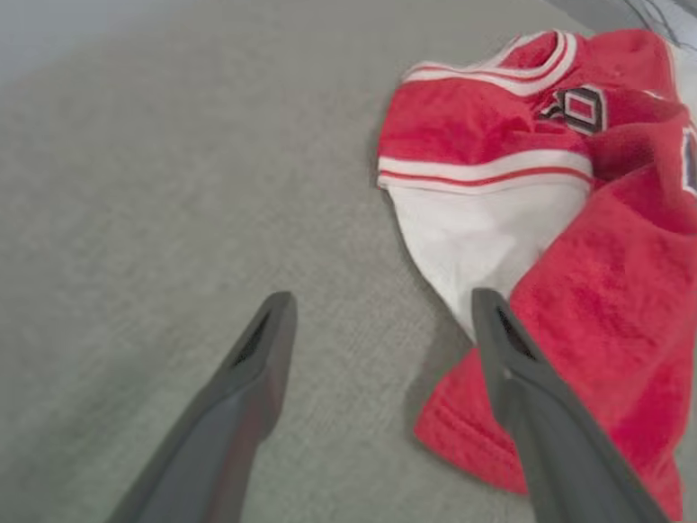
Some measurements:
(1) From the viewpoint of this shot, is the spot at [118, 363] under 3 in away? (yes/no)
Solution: no
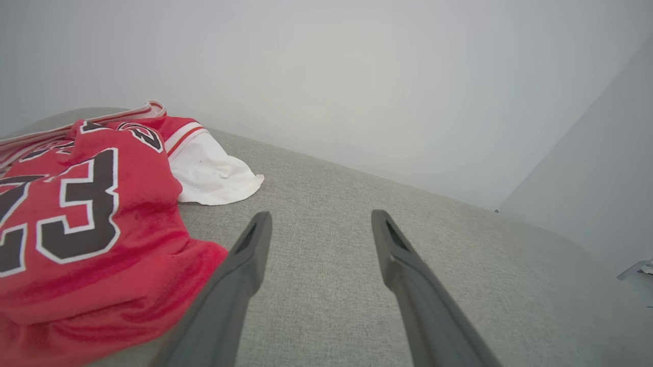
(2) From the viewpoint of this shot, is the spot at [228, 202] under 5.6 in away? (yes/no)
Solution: no
